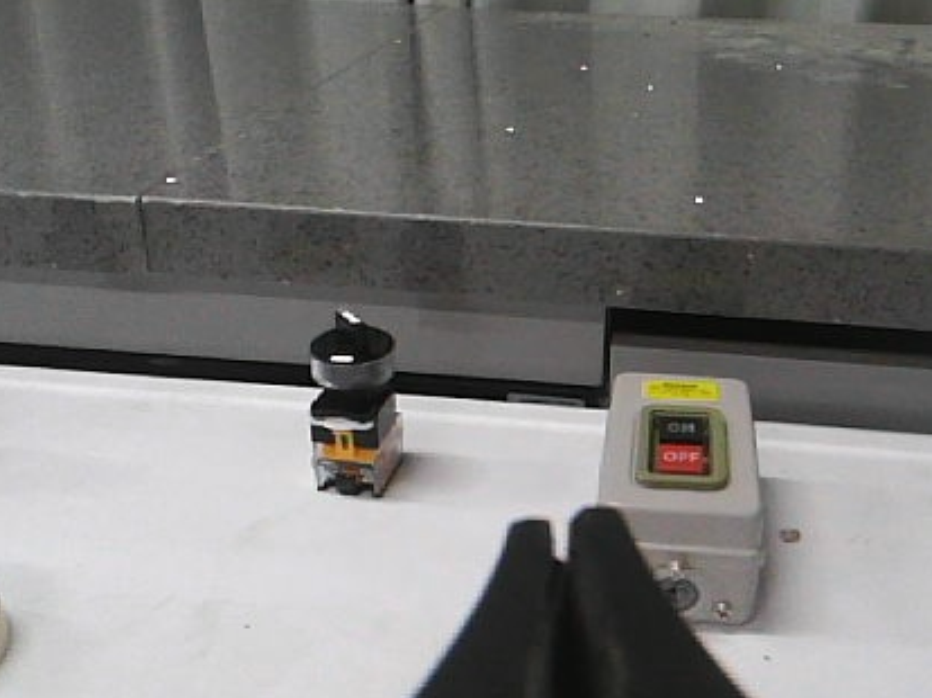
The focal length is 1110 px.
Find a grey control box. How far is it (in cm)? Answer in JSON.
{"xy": [680, 451], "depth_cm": 40.4}
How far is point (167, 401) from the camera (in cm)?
53.8
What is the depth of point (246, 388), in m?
0.553
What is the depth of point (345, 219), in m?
0.508
